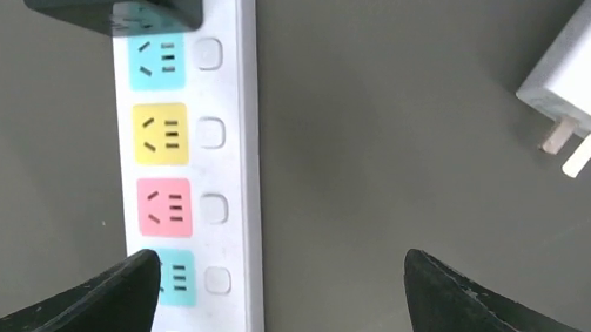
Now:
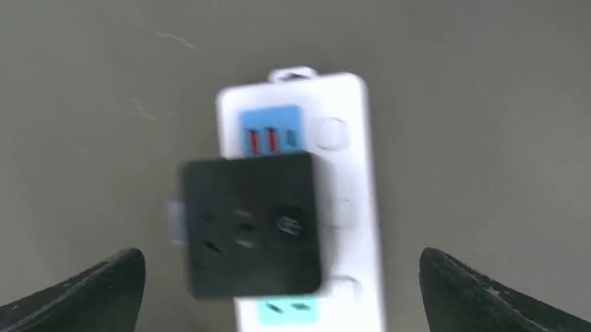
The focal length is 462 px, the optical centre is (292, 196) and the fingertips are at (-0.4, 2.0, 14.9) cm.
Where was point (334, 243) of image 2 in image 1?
[202, 3]
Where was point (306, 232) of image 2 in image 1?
out of view
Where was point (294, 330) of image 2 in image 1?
[162, 94]
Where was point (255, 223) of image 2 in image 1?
out of view
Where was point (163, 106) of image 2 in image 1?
out of view
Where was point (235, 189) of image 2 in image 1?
out of view
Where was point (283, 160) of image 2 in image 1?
out of view
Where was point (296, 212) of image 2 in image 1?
out of view
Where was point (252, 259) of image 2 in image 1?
out of view
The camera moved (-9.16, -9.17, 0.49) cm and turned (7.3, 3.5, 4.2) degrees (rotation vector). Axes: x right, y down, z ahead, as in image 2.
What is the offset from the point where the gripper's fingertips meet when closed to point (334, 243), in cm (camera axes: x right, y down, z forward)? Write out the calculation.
Match in image 1: (202, 3)
Lens distortion: small
Without the rotation = (202, 3) rotated by (-7.3, -3.5, -4.2) degrees = (165, 75)
Disparity in x = 165 − 334 = -169 px
Pixels from centre = 165 − 292 = -127 px
Depth = (focal length × move right − pixels from centre × move ahead) / disparity = (462 × (-9.16) − (-127) × 0.49) / (-169) = (-4231.92 − (-62.23)) / (-169) = -4169.69 / (-169) = 24.7 cm
Right of the camera = (x − centre x) × depth / focal length = (334 − 292) × 24.7 / 462 = 2.2 cm
Down from the camera = (y − centre y) × depth / focal length = (243 − 196) × 24.7 / 462 = 2.5 cm
From the fingertips = (right, down, depth) − fingertips = (2.2, 2.5, 24.7) − (-0.4, 2.0, 14.9) = (2.6, 0.5, 9.8) cm
If I closed now, would that point be between the fingertips? no
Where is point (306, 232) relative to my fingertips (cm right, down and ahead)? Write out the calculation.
Match in image 1: out of view, so can't triangulate
Estimated depth ≈ 18.6 cm
Right of the camera = (x − centre x) × depth / focal length = (306 − 292) × 18.6 / 462 = 0.6 cm
Down from the camera = (y − centre y) × depth / focal length = (232 − 196) × 18.6 / 462 = 1.4 cm
From the fingertips = (right, down, depth) − fingertips = (0.6, 1.4, 18.6) − (-0.4, 2.0, 14.9) = (1.0, -0.6, 3.7) cm
If I closed now, would that point be between the fingertips? no
